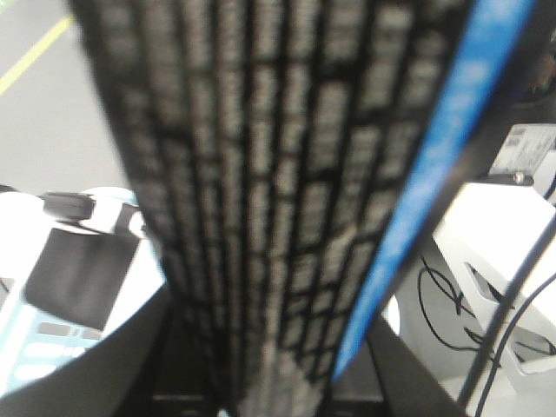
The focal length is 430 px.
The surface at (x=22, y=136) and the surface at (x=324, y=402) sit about 176.6 centimetres from each other.
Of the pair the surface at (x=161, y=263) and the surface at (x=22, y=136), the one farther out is the surface at (x=22, y=136).
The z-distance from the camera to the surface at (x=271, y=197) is 5.0 centimetres.
